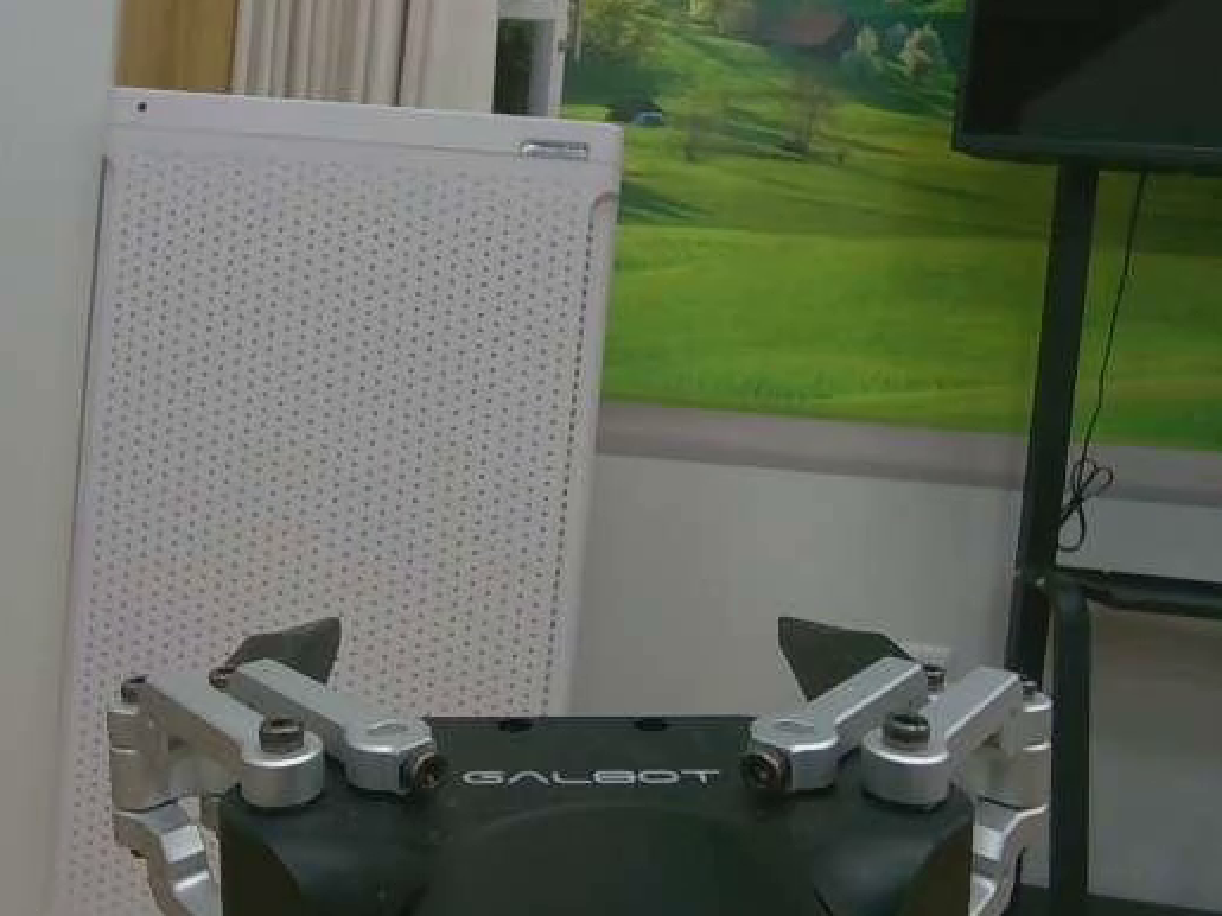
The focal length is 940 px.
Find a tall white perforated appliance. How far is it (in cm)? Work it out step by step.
Location: (349, 300)
Edges: (77, 529), (581, 571)
Span in pixels = √((581 − 77)² + (571 − 529)²) = 506 px
Actual span ≈ 54.9 cm
Distance = focal length × actual span ÷ span in pixels = 940 × 54.9 ÷ 506 = 102.0 cm
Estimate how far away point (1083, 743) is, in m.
1.189
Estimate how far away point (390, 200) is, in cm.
97.0
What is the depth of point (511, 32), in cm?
147.9
